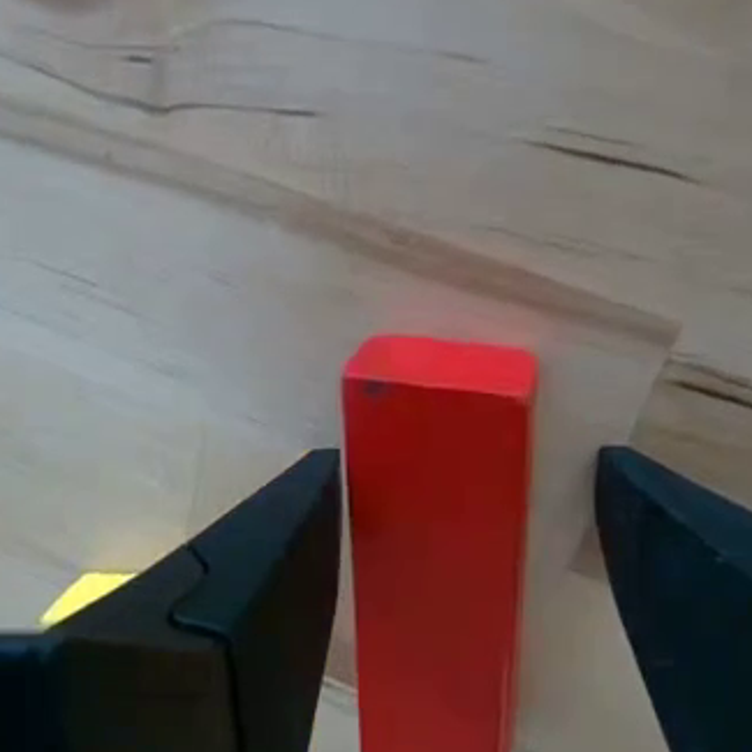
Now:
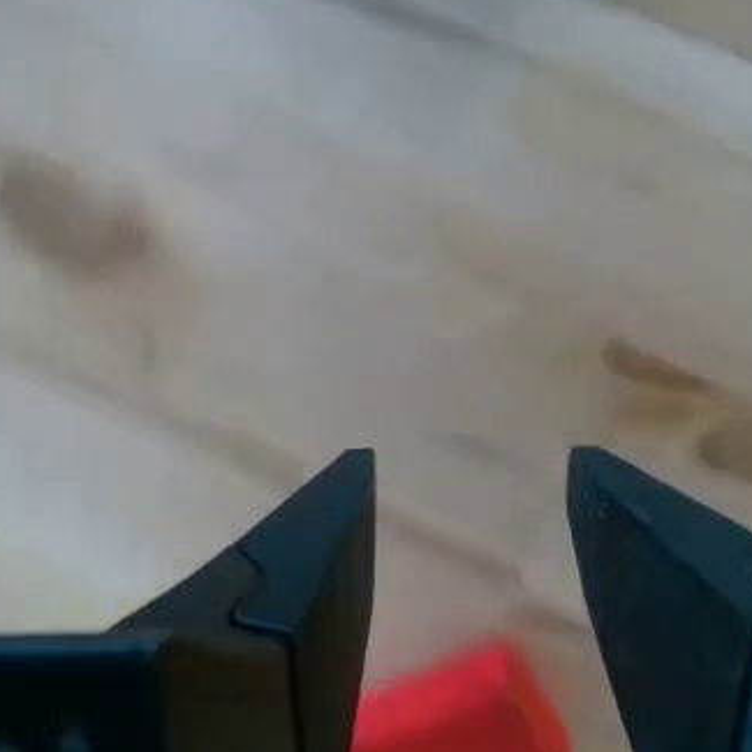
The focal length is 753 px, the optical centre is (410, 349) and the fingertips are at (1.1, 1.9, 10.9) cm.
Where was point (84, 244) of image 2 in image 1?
out of view
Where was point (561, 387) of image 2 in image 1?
[729, 52]
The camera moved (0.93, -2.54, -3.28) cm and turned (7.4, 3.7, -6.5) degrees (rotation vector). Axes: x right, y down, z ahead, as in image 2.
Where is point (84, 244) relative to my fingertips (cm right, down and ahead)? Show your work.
Match in image 1: out of view, so can't triangulate
Depth by eye ≈ 13.8 cm
Right of the camera = (x - centre x) * depth / focal length = (84 - 410) * 13.8 / 753 = -6.0 cm
Down from the camera = (y - centre y) * depth / focal length = (244 - 349) * 13.8 / 753 = -1.9 cm
From the fingertips = (right, down, depth) - fingertips = (-6.0, -1.9, 13.8) - (1.1, 1.9, 10.9) = (-7.1, -3.8, 2.9) cm
Would closing now pinch that exact spot? no
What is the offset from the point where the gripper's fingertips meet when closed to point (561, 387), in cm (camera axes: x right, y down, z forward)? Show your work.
Match in image 1: (729, 52)
Lens distortion: small
Without the rotation = (729, 52) rotated by (-7.4, -3.7, 6.5) degrees = (687, 198)
Disparity in y = 198 - 387 = -189 px
Pixels from centre = 198 - 349 = -151 px
Depth = (focal length * move down - pixels from centre * move ahead) / disparity = (753 * (-2.54) - (-151) * (-3.28)) / (-189) = (-1912.62 - 495.28) / (-189) = -2407.9 / (-189) = 12.7 cm
Right of the camera = (x - centre x) * depth / focal length = (561 - 410) * 12.7 / 753 = 2.5 cm
Down from the camera = (y - centre y) * depth / focal length = (387 - 349) * 12.7 / 753 = 0.6 cm
From the fingertips = (right, down, depth) - fingertips = (2.5, 0.6, 12.7) - (1.1, 1.9, 10.9) = (1.4, -1.3, 1.8) cm
Would closing now pinch that exact spot? no
